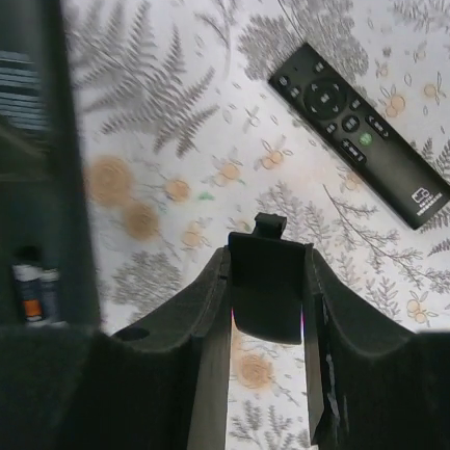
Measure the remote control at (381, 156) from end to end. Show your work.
Actual span ≈ 14.8 cm
Endpoints: (286, 60), (435, 212)
Span in pixels = √((435 − 286)² + (212 − 60)²) = 213 px
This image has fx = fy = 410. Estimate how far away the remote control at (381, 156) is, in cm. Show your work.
Distance from the camera = focal length × actual span ÷ span in pixels = 410 × 14.8 ÷ 213 = 28.5 cm
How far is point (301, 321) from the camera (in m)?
0.15
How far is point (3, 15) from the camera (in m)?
0.14
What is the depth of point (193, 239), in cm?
31.5
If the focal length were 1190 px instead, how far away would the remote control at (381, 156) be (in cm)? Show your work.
Distance from the camera = focal length × actual span ÷ span in pixels = 1190 × 14.8 ÷ 213 = 82.7 cm
